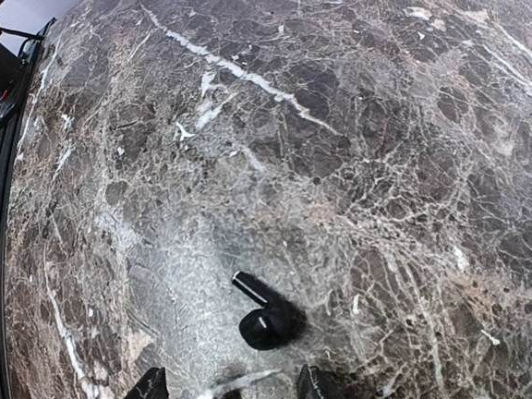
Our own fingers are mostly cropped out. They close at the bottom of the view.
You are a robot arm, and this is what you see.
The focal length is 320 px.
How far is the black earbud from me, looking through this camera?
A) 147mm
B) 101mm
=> B)
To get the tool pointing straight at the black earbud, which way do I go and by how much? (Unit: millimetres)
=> Right: 11mm, then up: 12mm.
